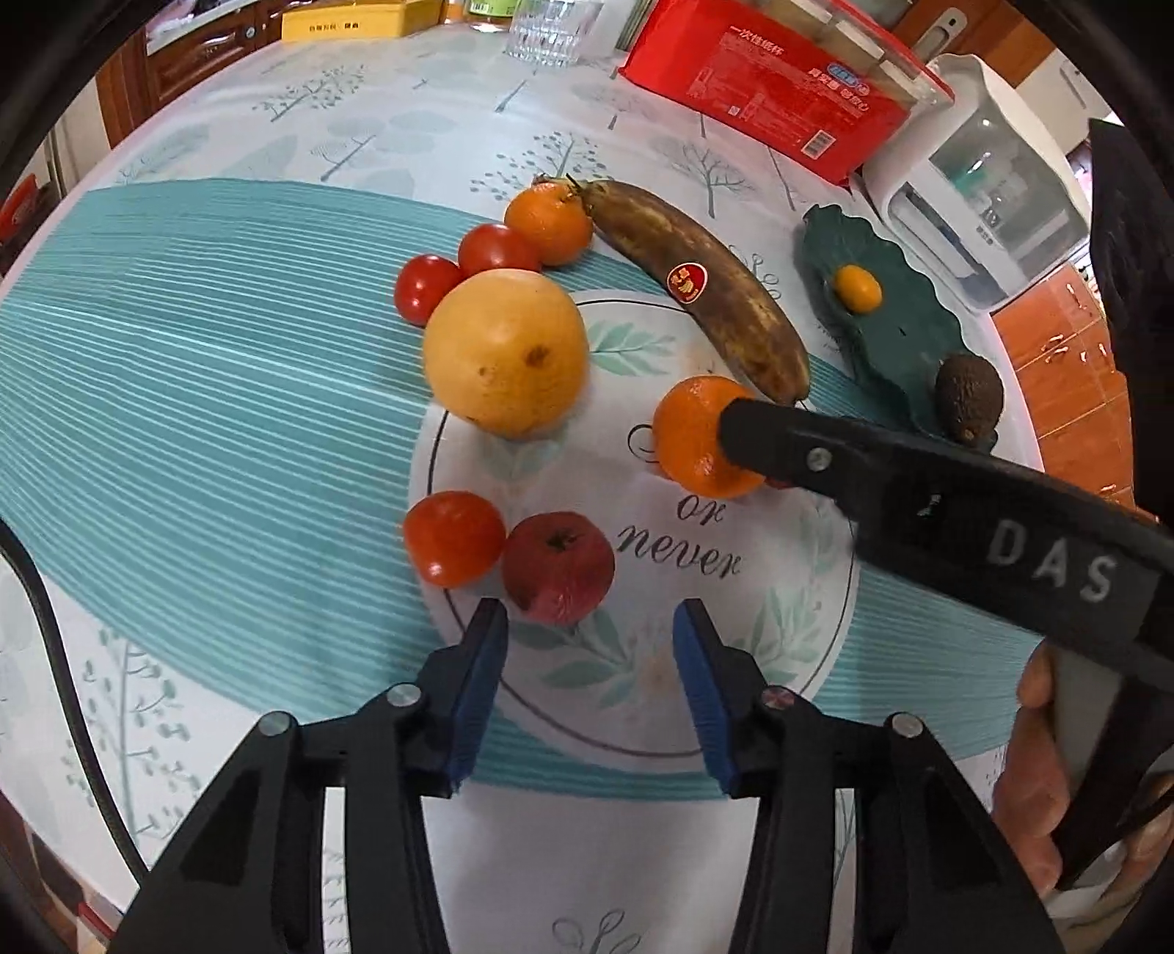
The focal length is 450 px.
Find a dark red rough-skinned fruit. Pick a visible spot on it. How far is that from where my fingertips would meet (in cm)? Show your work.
Where the fingertips would meet: at (583, 614), depth ≈ 13.1 cm
Dark red rough-skinned fruit: at (556, 561), depth ≈ 12.1 cm
Forward = object depth - fingertip depth = 12.1 - 13.1 = -1.0 cm
Right of the fingertips ≈ -0.7 cm
Down from the fingertips ≈ -1.7 cm
Straight-line distance = √(forward² + right² + down²) = √((-1.0)² + (-0.7)² + (-1.7)²) = 2.1 cm
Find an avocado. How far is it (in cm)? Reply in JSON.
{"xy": [963, 382], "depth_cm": 22.8}
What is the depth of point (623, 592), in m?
0.154
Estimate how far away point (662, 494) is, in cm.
17.0
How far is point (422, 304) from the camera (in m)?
0.145
